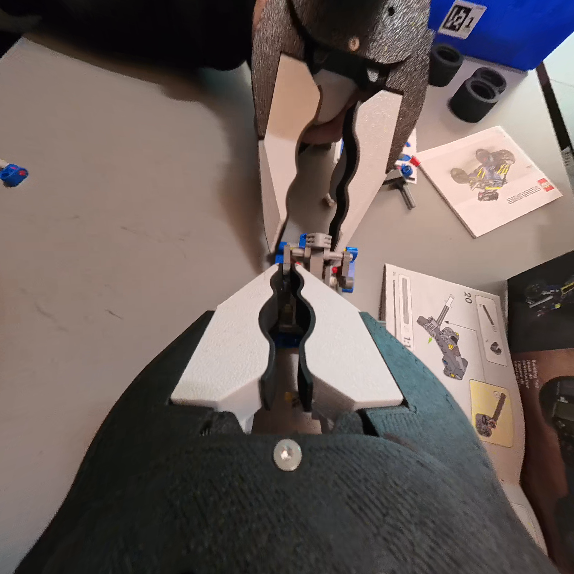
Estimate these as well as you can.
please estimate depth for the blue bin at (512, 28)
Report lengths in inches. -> 11.7 in
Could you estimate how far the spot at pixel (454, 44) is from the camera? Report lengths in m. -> 0.319 m
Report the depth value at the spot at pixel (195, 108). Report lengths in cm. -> 22.8 cm
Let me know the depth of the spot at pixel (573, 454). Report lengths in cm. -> 13.5 cm
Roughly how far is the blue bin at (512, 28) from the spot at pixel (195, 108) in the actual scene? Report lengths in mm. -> 401 mm
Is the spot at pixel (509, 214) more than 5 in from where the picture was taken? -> yes
